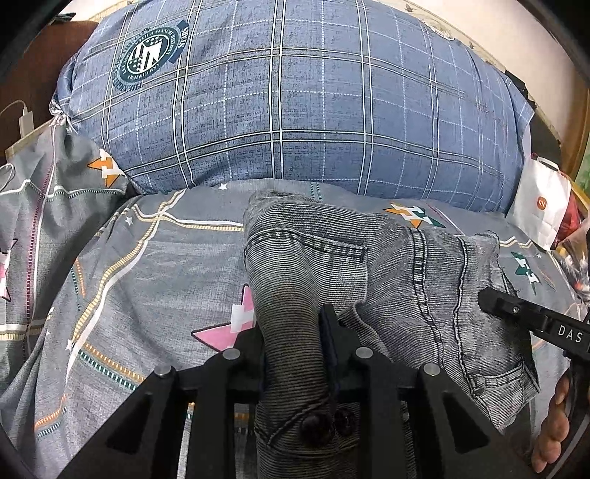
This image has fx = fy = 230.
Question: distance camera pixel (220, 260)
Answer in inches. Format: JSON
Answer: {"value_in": 8.5}

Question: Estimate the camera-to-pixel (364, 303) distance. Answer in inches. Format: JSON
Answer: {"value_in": 5.0}

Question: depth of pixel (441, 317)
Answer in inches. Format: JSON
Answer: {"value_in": 4.9}

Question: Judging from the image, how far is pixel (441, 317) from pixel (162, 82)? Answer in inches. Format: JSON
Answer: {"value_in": 18.6}

